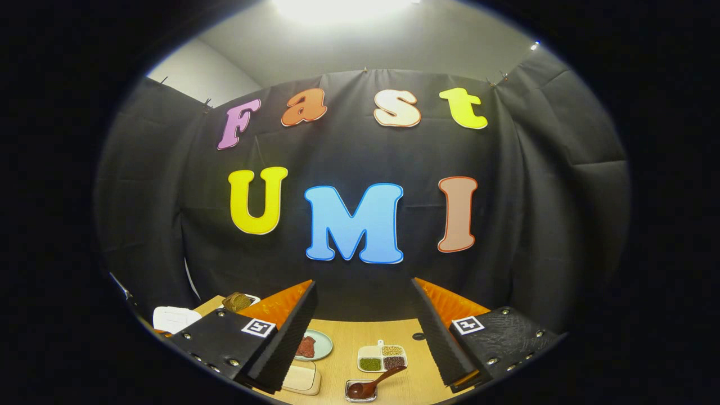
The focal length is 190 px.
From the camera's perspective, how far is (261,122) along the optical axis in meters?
0.651

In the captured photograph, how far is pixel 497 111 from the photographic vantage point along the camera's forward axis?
54.0 centimetres

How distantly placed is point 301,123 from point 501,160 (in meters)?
0.830

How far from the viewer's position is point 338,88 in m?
0.657

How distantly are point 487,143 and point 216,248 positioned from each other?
4.201 ft

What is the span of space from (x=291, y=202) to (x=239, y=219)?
0.259m

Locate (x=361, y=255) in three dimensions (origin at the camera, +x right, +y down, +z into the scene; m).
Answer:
(0.001, 0.186, 0.571)

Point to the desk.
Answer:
[343,351]

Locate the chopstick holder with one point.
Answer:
(360, 397)

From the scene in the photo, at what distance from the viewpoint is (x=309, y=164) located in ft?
2.036

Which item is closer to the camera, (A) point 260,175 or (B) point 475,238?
(B) point 475,238

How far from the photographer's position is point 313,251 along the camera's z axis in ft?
1.946

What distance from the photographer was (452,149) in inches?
22.56

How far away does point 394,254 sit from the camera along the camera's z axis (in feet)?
1.839

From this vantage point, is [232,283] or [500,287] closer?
[500,287]

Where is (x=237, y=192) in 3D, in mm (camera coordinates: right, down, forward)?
(-521, -65, 622)

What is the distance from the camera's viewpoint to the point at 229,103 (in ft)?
2.257

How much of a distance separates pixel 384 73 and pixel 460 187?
28.28 inches
